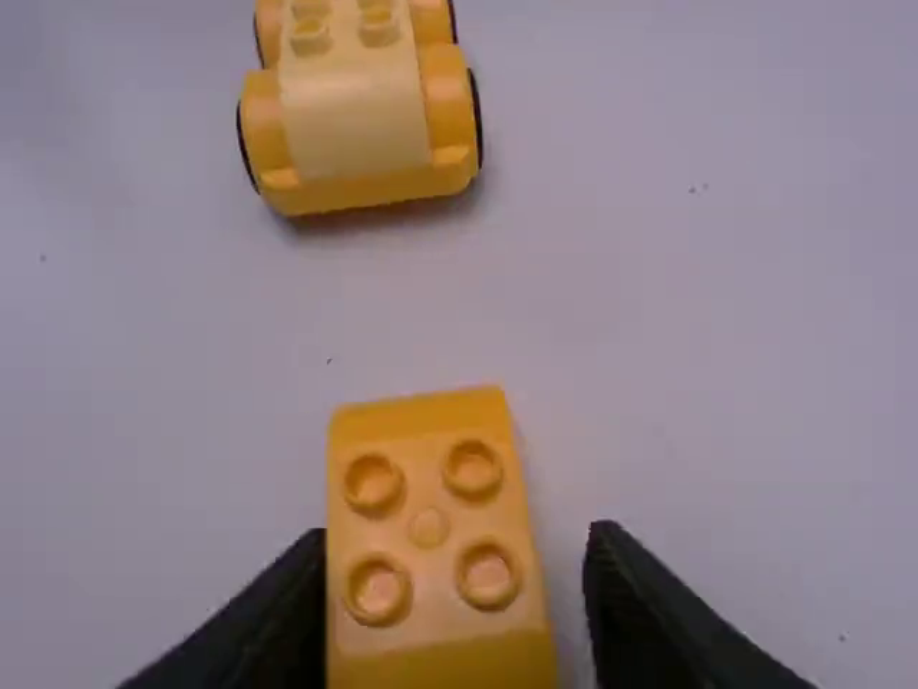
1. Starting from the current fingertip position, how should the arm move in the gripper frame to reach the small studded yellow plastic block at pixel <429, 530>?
left: 0.5 cm, up: 1.2 cm, back: 0.6 cm
